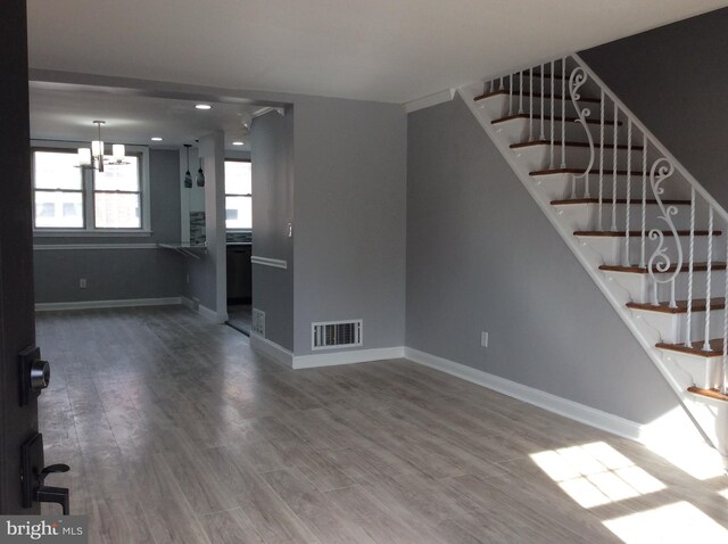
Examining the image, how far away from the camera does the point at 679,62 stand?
4.39 metres

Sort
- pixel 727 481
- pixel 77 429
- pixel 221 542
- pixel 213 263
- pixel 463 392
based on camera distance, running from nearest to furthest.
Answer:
pixel 221 542 < pixel 727 481 < pixel 77 429 < pixel 463 392 < pixel 213 263

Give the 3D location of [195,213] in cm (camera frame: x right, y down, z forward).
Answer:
(-247, -86, 914)

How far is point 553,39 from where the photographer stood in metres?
3.61

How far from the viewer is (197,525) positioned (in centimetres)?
258

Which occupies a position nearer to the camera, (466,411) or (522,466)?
(522,466)

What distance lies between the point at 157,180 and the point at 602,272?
7.18 m

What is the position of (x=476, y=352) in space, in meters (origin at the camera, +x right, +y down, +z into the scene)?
(0.87, 0.62, 4.85)

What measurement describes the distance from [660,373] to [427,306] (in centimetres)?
230

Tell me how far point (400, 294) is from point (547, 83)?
2183 mm

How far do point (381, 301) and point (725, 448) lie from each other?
3.07m

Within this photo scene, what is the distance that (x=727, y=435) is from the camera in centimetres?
310

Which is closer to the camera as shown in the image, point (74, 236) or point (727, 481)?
point (727, 481)

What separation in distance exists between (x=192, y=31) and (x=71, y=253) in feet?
20.4

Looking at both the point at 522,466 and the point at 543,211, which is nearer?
the point at 522,466

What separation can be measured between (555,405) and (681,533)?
1.60m

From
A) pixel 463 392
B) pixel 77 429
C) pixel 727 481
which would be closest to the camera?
pixel 727 481

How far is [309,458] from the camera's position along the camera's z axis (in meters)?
3.33

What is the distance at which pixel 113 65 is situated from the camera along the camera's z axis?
166 inches

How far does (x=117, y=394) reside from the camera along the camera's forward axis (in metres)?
4.55

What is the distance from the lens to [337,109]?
532 cm

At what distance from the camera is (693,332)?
3.59 m

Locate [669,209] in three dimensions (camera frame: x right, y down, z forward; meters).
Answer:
(1.66, -0.34, 3.40)
